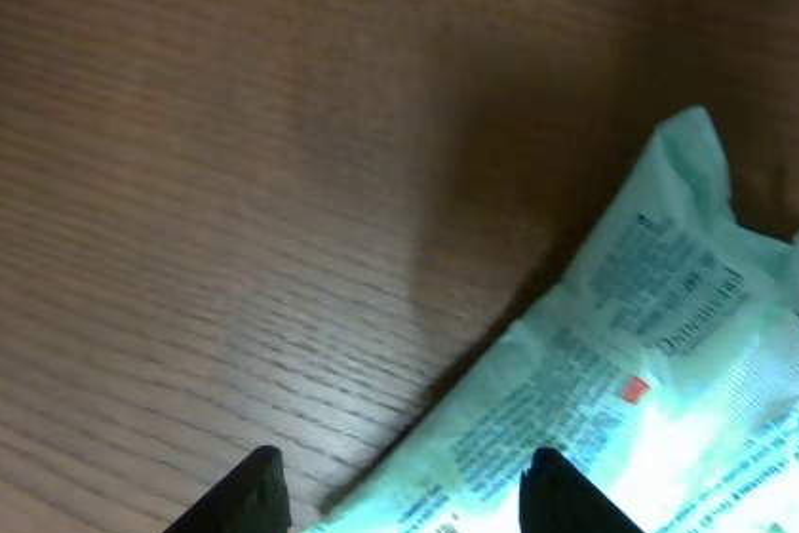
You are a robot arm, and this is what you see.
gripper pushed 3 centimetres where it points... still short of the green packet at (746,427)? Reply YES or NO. NO
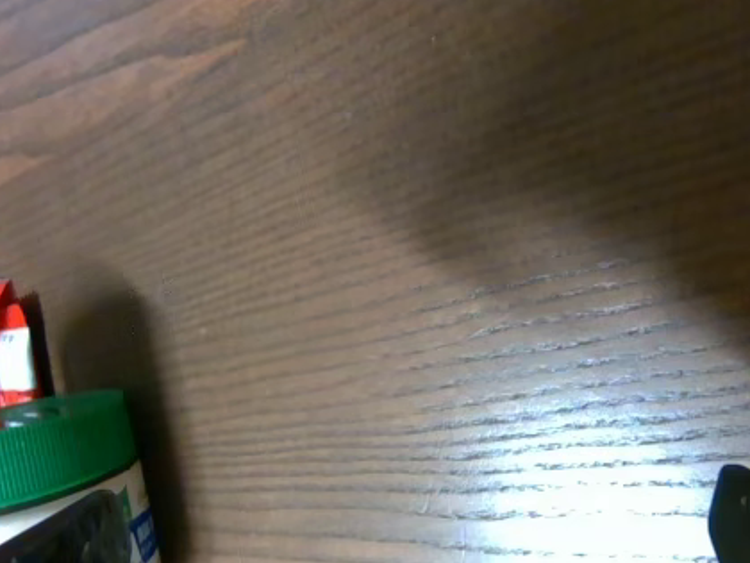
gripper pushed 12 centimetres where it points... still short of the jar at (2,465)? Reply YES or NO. NO
